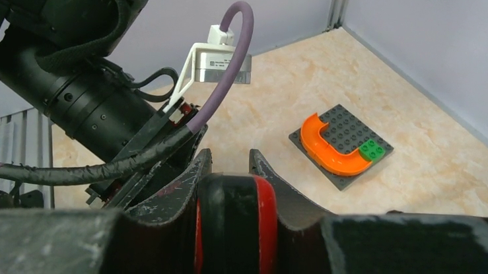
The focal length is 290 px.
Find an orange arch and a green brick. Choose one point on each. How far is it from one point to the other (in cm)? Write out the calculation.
Orange arch: pixel (342, 164), depth ~ 45.4 cm
Green brick: pixel (371, 151), depth ~ 46.1 cm
Difference across the image ~ 5.4 cm
Depth difference = 46.1 - 45.4 = 0.7 cm
Total distance = sqrt(difference across the image**2 + depth difference**2) = sqrt(5.4**2 + 0.7**2) = 5.4 cm
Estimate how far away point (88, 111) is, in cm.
19.8
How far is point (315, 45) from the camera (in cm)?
68.8
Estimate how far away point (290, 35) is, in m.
0.757
